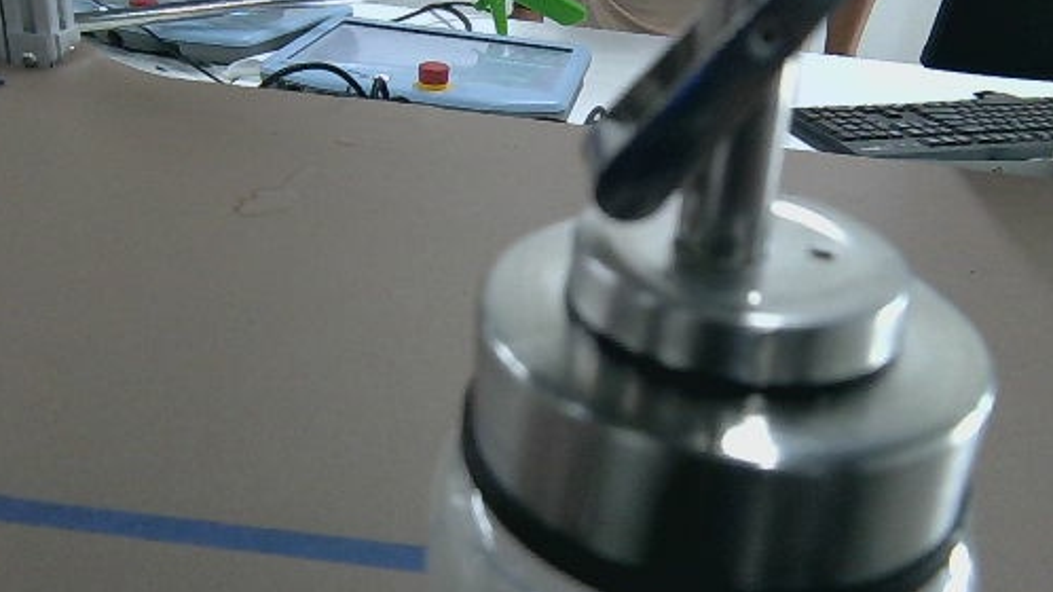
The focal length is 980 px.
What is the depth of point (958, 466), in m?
0.09
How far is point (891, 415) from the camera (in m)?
0.09
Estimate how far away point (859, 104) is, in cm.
103.5
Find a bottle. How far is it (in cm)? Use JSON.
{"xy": [703, 571], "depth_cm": 8.3}
